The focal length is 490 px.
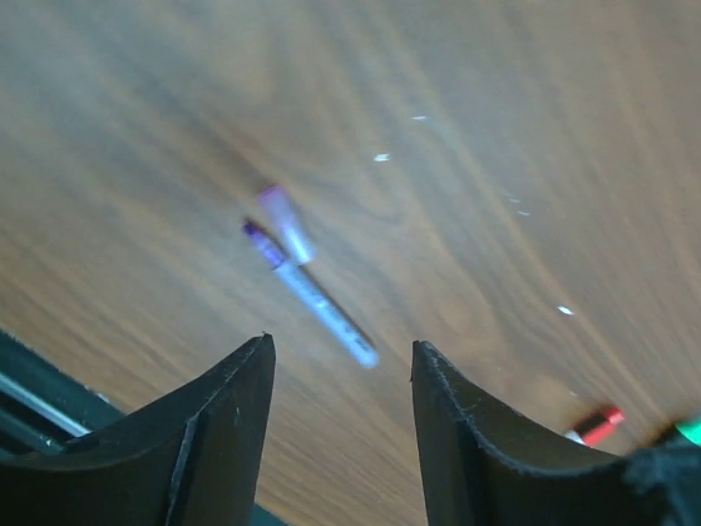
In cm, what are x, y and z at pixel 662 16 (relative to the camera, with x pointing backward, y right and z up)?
(-23.7, 15.5, 12.2)

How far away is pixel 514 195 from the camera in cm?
25.9

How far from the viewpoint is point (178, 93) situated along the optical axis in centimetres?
21.5

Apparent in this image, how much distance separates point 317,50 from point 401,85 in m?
0.042

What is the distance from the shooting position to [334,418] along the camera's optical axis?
294 millimetres

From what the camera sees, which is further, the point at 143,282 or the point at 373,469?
the point at 373,469

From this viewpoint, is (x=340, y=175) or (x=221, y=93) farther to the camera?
(x=340, y=175)

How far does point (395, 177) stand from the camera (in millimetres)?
244

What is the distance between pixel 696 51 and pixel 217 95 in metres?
0.242

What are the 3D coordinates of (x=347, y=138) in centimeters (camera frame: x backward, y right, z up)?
(-23.4, -0.1, 5.9)

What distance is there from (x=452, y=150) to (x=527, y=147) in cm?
4.1

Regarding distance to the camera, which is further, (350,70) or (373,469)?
(373,469)

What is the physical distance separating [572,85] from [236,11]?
6.46 inches

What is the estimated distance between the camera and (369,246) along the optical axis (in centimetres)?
25.6

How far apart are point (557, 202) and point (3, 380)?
30.4 centimetres

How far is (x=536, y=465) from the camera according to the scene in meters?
0.066

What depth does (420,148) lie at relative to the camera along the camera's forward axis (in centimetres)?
24.1

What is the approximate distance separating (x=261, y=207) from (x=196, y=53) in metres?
0.072

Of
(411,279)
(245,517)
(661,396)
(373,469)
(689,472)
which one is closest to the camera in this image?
(689,472)

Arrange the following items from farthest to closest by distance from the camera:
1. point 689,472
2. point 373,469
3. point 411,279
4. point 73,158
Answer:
point 373,469
point 411,279
point 73,158
point 689,472

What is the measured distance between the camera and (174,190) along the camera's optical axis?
0.753 ft

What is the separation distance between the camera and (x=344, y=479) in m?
0.313

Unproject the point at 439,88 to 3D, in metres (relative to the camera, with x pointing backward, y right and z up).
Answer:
(-0.232, 0.042, 0.083)
